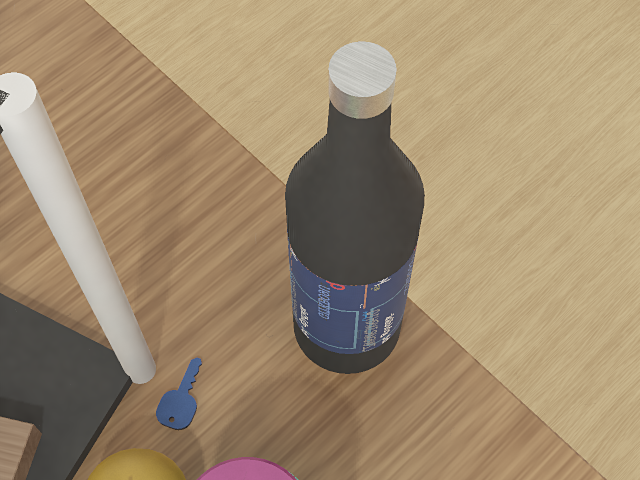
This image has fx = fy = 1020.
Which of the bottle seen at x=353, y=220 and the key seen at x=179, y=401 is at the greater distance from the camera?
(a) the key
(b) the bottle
a

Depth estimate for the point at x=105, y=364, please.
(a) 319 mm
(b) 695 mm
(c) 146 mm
b

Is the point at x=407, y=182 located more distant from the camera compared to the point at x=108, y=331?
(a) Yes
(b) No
b

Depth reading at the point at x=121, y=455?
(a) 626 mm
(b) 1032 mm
a

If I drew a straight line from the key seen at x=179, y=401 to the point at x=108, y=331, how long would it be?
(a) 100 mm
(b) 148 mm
a

